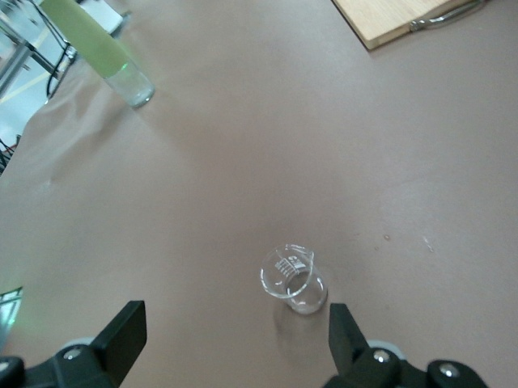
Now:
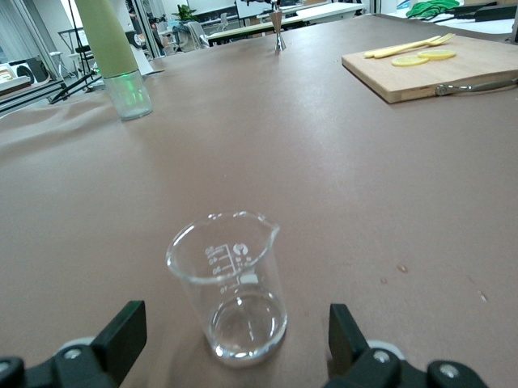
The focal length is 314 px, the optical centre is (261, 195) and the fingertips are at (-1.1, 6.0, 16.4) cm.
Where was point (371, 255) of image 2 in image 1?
[367, 229]
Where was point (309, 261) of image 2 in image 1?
[331, 241]
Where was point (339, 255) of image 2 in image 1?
[348, 233]
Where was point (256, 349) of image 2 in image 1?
[315, 303]
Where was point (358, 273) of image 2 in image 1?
[361, 246]
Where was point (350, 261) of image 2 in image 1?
[355, 236]
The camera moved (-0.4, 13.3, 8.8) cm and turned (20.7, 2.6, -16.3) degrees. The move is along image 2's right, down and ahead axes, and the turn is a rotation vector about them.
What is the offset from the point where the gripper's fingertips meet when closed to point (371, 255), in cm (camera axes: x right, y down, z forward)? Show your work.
Match in image 1: (367, 229)
Lens distortion: small
Corrected for the turn = (367, 229) rotated by (-20.7, -2.6, 16.3) degrees = (331, 383)
Disparity in y = 383 − 255 = 128 px
Pixels from centre = 383 − 195 = 188 px
Depth = (focal length × move down − pixels from centre × move ahead) / disparity = (314 × 13.3 − 188 × 8.8) / 128 = (4176.2 − 1654.4) / 128 = 2521.8 / 128 = 19.7 cm
Right of the camera = (x − centre x) × depth / focal length = (371 − 261) × 19.7 / 314 = 6.9 cm
Down from the camera = (y − centre y) × depth / focal length = (255 − 195) × 19.7 / 314 = 3.8 cm
From the fingertips = (right, down, depth) − fingertips = (6.9, 3.8, 19.7) − (-1.1, 6.0, 16.4) = (8.0, -2.2, 3.3) cm
Between the fingers? no
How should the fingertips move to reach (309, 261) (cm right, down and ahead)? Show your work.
Match in image 1: (331, 241)
Lens distortion: small
Corrected for the turn = (331, 241) rotated by (-20.7, -2.6, 16.3) degrees = (290, 386)
Disparity in y = 386 − 261 = 125 px
Pixels from centre = 386 − 195 = 191 px
Depth = (focal length × move down − pixels from centre × move ahead) / disparity = (314 × 13.3 − 191 × 8.8) / 125 = (4176.2 − 1680.8) / 125 = 2495.4 / 125 = 20.0 cm
Right of the camera = (x − centre x) × depth / focal length = (309 − 261) × 20.0 / 314 = 3.1 cm
Down from the camera = (y − centre y) × depth / focal length = (261 − 195) × 20.0 / 314 = 4.2 cm
From the fingertips = (right, down, depth) − fingertips = (3.1, 4.2, 20.0) − (-1.1, 6.0, 16.4) = (4.2, -1.8, 3.6) cm
Between the fingers? no
